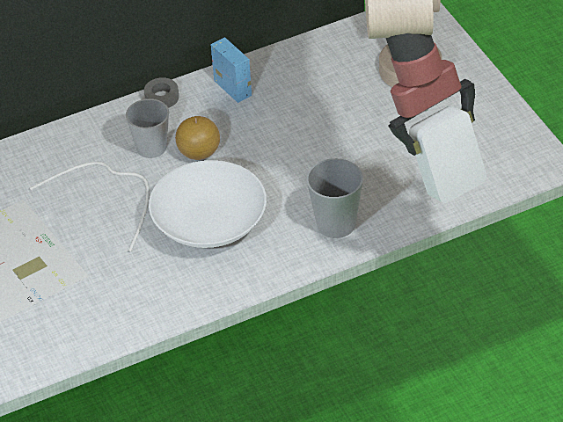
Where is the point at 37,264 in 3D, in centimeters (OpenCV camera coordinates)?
(-38.4, 8.4, 323.3)

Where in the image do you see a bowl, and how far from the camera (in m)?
[208, 203], 3.305 m

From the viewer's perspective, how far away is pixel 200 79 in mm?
3519

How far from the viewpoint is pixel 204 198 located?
130.42 inches

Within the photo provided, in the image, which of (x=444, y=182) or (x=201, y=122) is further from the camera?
(x=201, y=122)

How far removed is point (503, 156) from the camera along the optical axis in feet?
11.02

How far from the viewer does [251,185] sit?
10.793 ft

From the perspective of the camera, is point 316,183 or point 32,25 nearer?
point 316,183

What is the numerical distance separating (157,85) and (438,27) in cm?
50.5

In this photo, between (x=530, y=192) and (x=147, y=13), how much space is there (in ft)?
2.87

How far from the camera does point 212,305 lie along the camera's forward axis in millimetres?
3157

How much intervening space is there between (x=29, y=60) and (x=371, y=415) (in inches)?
36.13

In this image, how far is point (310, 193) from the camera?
319.0cm

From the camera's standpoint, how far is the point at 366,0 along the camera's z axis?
2859 mm

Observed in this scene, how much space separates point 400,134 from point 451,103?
1.842 feet

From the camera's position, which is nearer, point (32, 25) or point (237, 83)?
point (237, 83)

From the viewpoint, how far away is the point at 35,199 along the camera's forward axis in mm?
3334

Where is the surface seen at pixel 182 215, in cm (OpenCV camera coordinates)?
(-15.8, 0.8, 328.8)
